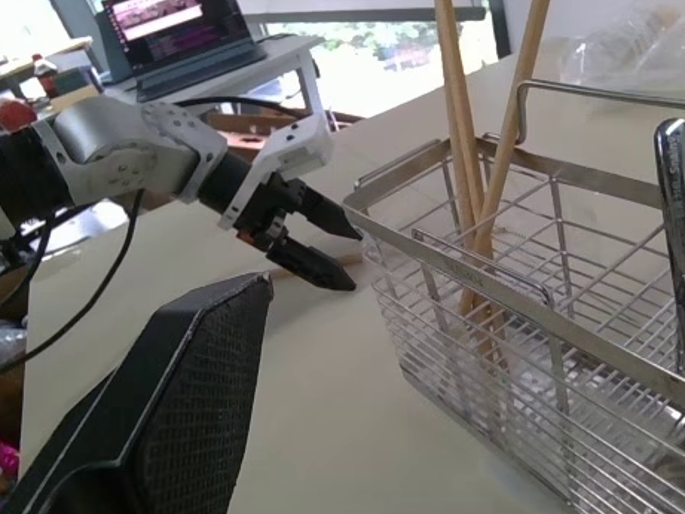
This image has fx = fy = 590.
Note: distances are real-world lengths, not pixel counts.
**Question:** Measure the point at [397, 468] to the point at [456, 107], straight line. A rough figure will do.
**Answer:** 8 in

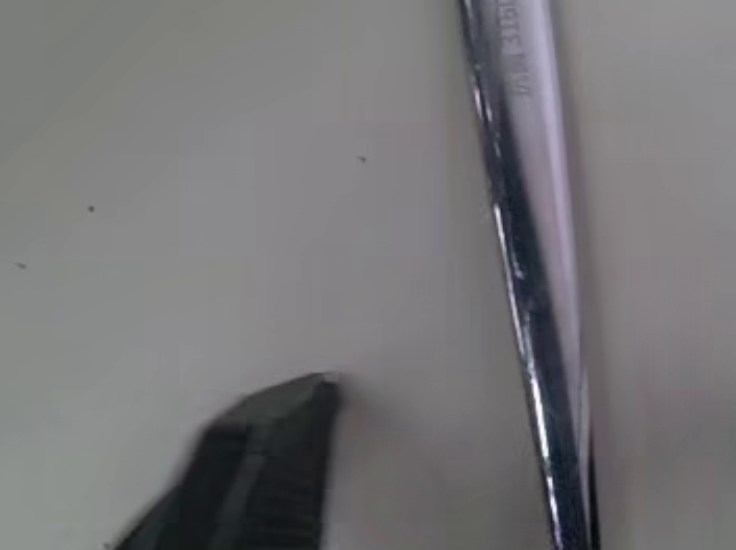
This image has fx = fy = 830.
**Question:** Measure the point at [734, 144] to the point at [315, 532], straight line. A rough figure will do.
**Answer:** 3 in

